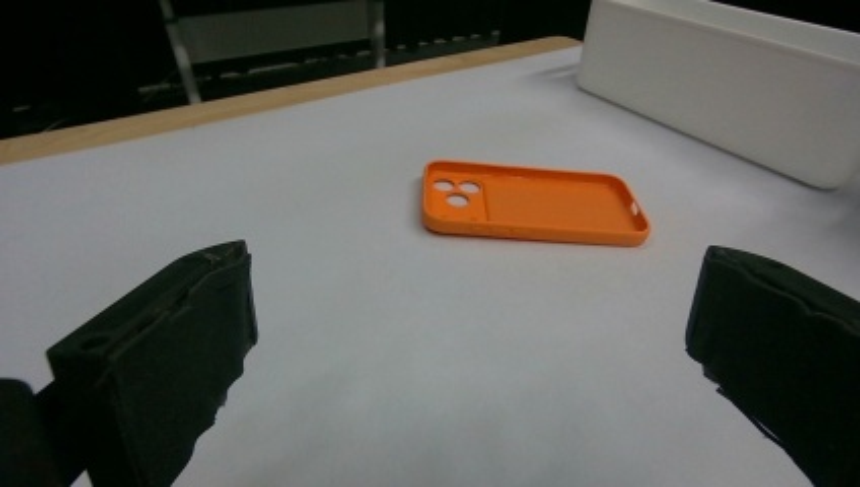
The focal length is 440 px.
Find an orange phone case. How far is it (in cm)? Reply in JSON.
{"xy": [487, 199], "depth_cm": 31.6}
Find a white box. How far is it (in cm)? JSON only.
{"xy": [741, 76], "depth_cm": 36.0}
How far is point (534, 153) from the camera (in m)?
0.376
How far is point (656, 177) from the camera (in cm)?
35.7
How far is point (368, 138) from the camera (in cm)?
37.9
